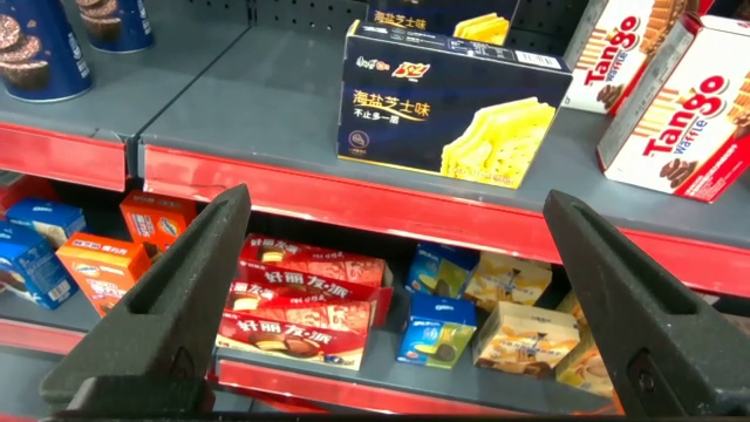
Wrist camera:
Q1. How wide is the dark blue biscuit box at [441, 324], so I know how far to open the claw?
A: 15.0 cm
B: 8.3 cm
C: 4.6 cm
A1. B: 8.3 cm

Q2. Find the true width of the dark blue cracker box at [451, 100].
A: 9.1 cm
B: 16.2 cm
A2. A: 9.1 cm

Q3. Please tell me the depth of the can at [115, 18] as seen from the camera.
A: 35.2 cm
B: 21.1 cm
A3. A: 35.2 cm

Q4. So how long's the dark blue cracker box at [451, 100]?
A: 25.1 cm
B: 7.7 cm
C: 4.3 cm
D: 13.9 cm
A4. D: 13.9 cm

